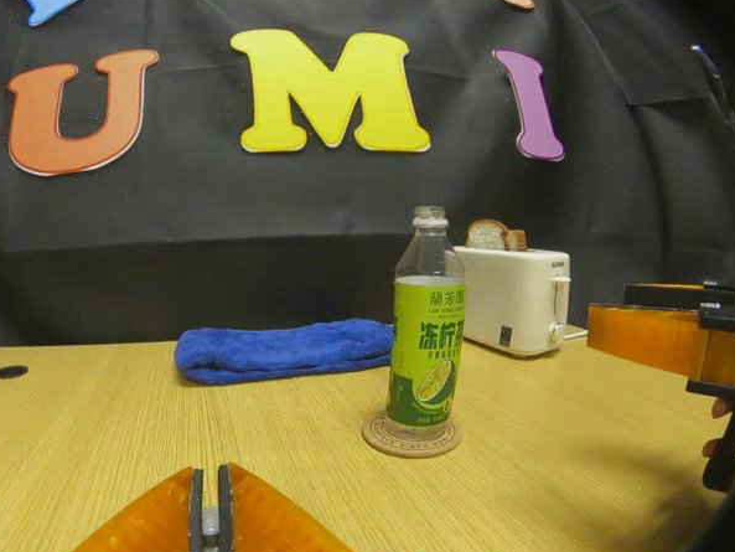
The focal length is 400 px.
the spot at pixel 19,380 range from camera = 33.6cm
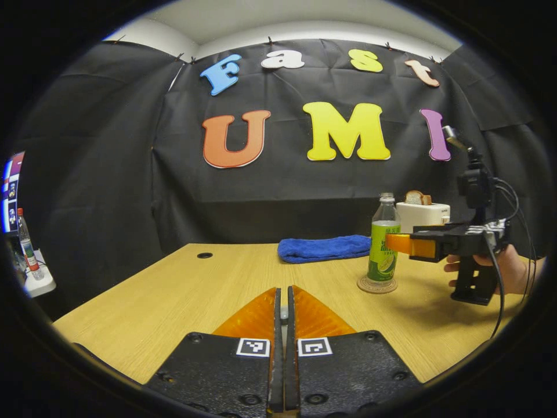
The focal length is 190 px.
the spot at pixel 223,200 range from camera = 72.0cm
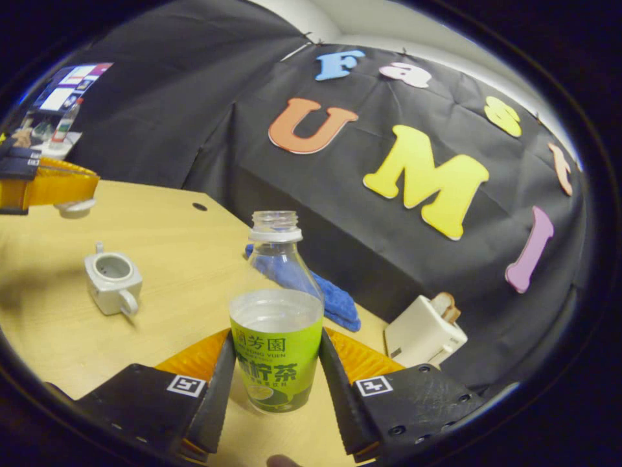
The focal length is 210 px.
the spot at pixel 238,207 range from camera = 79.9cm
